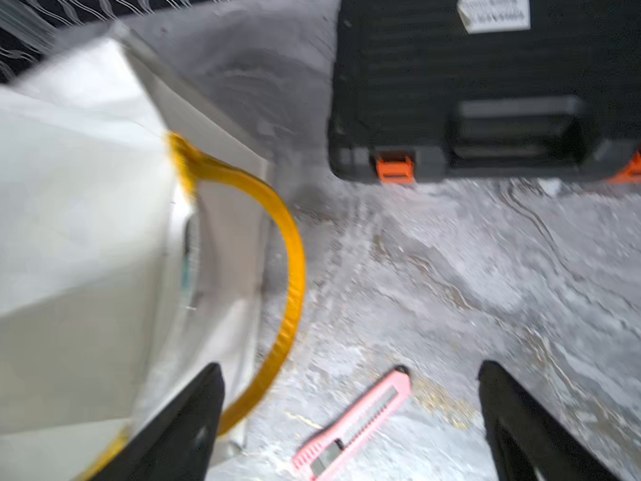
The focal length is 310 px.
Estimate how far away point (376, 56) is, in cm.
34.7
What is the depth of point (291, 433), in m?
0.336
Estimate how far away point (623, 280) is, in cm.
30.9
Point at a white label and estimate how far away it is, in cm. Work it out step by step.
Position in the image: (491, 12)
Opposite edges: (459, 14), (529, 8)
Size in pixels = sqrt((529 - 459)^2 + (14 - 8)^2) = 70 px
Actual size: about 7.0 cm
Depth = focal length * actual size / size in pixels = 310 * 7.0 / 70 = 31.0 cm
